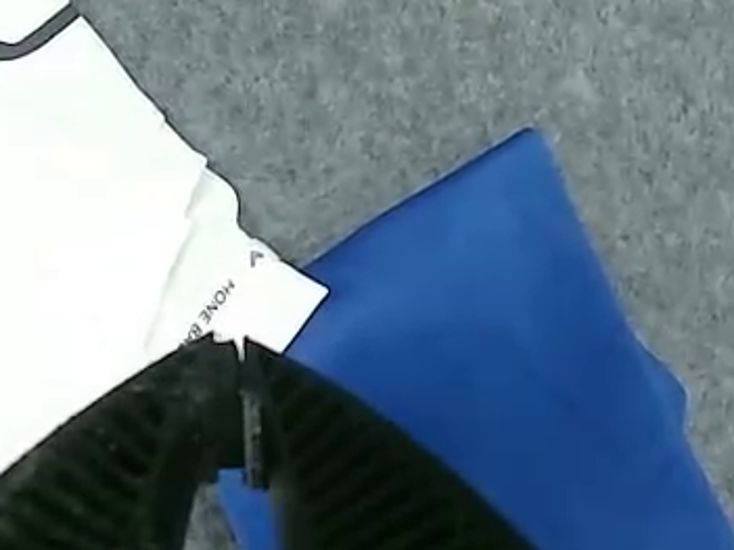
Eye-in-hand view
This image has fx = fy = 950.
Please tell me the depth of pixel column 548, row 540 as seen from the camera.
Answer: About 30.5 cm
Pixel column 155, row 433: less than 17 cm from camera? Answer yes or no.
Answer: Yes
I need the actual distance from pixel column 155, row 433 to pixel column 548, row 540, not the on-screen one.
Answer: About 21.9 cm
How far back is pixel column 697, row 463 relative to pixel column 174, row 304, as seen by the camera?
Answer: About 5.2 cm
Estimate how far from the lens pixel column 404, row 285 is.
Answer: About 29.0 cm
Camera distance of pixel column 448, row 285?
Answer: About 29.5 cm
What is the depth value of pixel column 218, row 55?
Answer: About 28.2 cm
